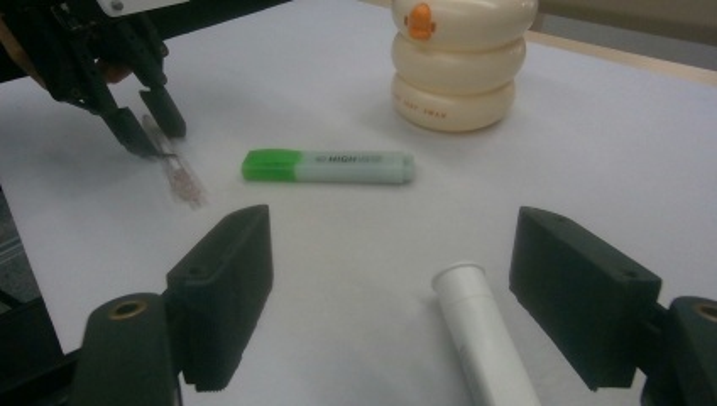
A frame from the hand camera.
> farther from camera: the surface at (628, 87) or the surface at (643, 242)?
the surface at (628, 87)
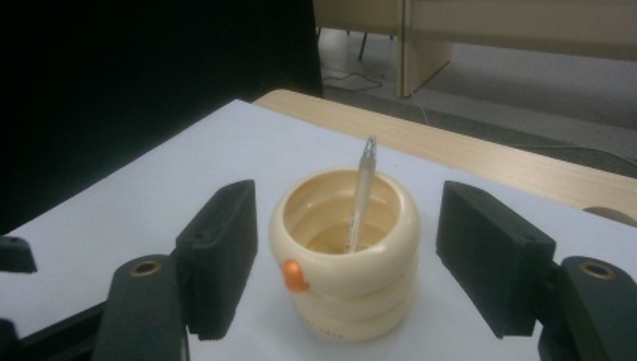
> farther from camera: the surface at (317, 202) or the surface at (538, 65)?
the surface at (538, 65)
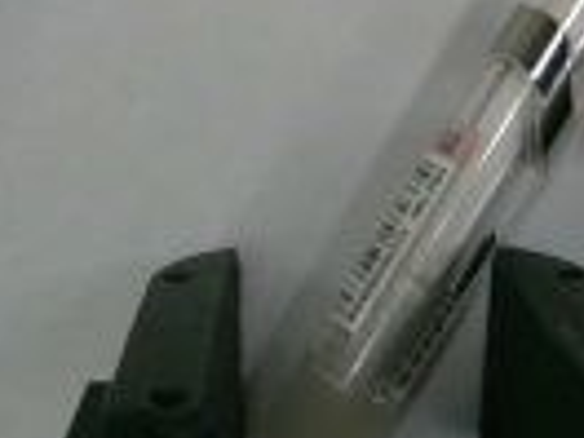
> farther from camera: the surface at (524, 431) or the surface at (466, 378)?
the surface at (466, 378)
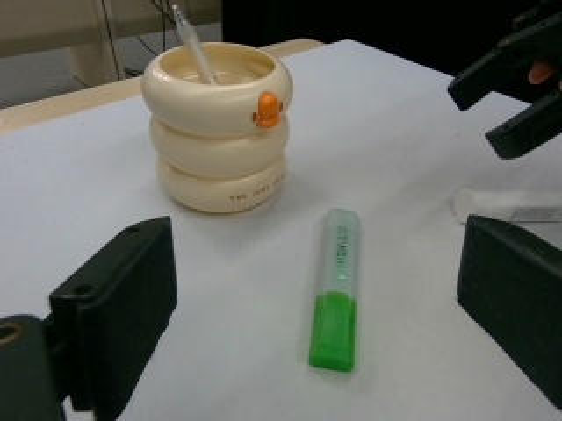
> farther from camera: the surface at (271, 385) or the surface at (236, 248)?
the surface at (236, 248)
